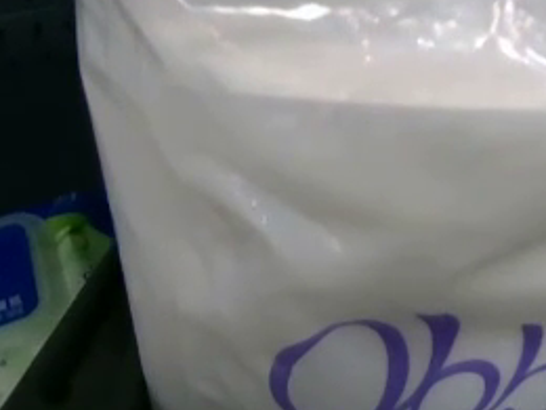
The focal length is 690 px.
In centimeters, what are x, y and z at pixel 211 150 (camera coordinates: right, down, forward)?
(-0.6, -0.5, 6.9)

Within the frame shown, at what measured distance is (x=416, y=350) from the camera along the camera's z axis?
73mm

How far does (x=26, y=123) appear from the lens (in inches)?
19.30

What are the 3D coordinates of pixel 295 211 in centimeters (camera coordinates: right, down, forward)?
(0.2, 0.1, 6.8)

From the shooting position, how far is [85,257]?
333 mm

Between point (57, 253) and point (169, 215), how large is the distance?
0.910ft

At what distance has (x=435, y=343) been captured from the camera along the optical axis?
0.073 meters

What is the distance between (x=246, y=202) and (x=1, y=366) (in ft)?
0.888

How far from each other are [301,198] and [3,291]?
288 millimetres

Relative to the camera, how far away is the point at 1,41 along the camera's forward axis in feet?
1.638

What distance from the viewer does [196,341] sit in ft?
0.269

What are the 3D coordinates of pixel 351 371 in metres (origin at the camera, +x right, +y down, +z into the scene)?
(0.009, 0.018, 0.075)

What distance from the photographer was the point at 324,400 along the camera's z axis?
7.8 cm

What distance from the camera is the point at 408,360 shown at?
74mm

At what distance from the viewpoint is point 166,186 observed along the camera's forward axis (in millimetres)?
74
